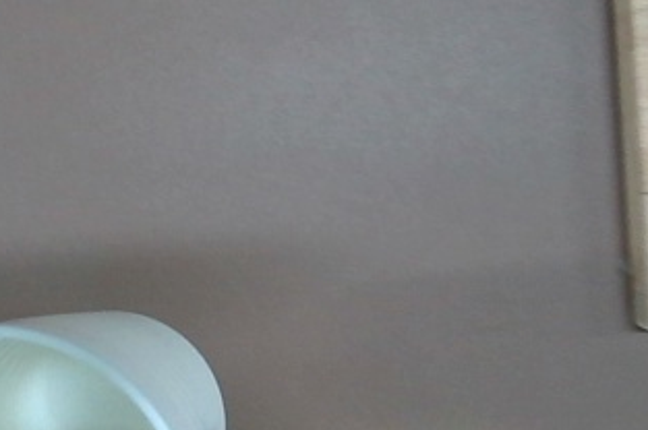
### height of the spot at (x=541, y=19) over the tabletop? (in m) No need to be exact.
0.00 m

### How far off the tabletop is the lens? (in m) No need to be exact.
0.32 m

